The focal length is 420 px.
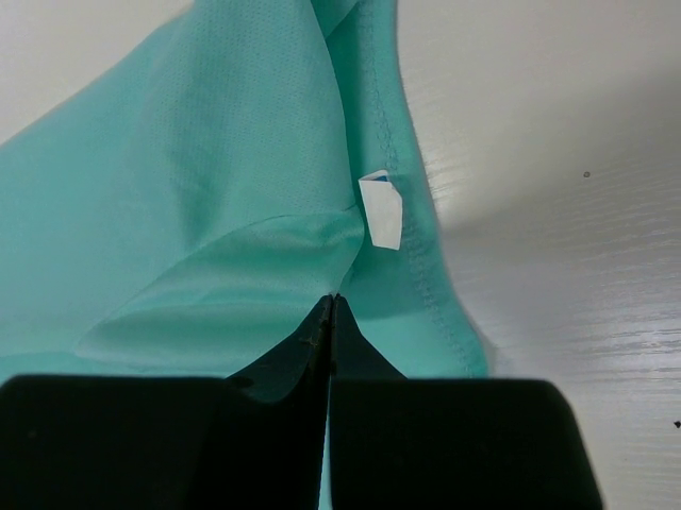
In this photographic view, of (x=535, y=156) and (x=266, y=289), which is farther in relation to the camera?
(x=266, y=289)

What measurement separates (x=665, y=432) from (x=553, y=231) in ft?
0.283

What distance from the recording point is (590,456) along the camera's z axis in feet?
0.539

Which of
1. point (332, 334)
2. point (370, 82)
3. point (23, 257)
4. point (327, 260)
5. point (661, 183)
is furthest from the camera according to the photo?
point (23, 257)

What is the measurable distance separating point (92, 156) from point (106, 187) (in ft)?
0.059

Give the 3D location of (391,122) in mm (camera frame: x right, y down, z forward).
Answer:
(15, -48, 155)

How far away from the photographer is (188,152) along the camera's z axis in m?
0.184

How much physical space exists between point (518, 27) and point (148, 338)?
0.228 meters

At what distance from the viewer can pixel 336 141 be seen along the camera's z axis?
16.1 cm

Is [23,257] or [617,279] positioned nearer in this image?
[617,279]

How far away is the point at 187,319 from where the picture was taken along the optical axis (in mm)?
216

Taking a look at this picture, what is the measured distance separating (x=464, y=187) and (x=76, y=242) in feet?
0.714

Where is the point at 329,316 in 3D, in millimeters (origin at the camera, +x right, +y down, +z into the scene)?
(-6, 19, 123)

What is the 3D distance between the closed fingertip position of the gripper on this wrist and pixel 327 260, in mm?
31

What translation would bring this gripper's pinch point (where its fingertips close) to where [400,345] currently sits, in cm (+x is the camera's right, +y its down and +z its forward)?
(2.8, 2.1, 3.1)

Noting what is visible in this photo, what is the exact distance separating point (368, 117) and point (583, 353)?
0.120m

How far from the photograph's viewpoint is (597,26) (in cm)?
12.6

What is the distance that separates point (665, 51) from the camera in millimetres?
122

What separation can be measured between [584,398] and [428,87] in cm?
13.1

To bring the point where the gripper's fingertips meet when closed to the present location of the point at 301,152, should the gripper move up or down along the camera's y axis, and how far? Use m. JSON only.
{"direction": "up", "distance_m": 0.059}

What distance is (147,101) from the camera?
0.187 metres

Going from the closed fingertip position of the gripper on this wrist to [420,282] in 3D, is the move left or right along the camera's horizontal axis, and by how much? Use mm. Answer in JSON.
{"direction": "right", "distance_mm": 34}

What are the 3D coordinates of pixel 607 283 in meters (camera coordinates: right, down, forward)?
(0.090, 0.011, 0.144)

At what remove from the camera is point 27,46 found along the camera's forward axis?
8.57 inches

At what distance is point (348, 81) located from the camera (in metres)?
0.157

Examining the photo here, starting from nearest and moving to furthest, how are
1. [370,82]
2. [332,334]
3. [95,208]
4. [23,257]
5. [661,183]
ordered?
[332,334]
[661,183]
[370,82]
[95,208]
[23,257]

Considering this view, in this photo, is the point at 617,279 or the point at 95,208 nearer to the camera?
the point at 617,279
